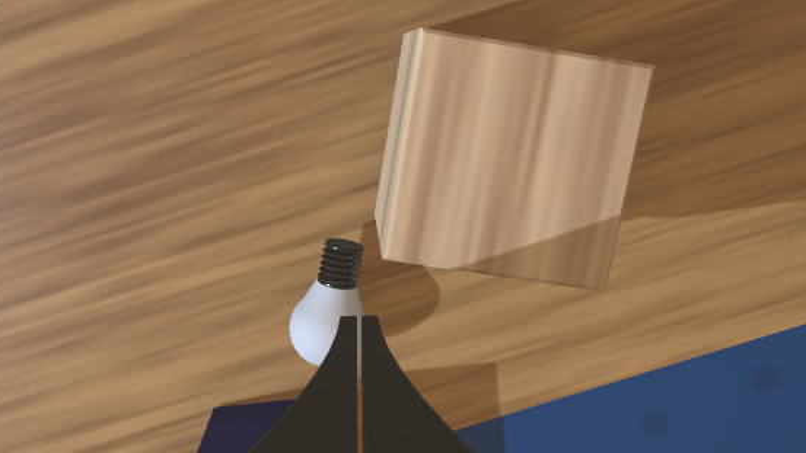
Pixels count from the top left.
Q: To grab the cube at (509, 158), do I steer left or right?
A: right
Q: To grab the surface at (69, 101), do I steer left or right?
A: left
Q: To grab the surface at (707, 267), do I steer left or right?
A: right
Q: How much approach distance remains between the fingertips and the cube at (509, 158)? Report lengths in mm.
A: 12 mm
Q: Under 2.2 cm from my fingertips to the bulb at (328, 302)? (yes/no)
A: no
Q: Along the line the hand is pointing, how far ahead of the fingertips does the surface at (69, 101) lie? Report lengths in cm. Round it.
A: 6 cm
